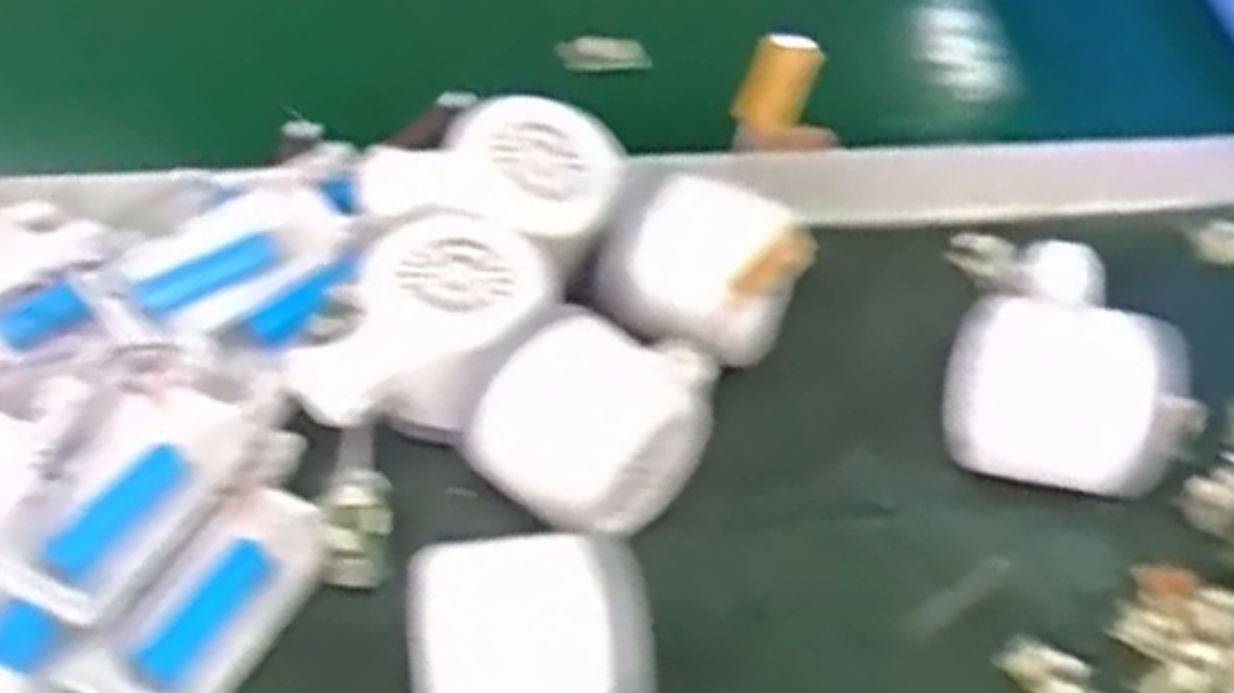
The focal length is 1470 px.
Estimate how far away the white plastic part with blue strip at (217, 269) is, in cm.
50.5
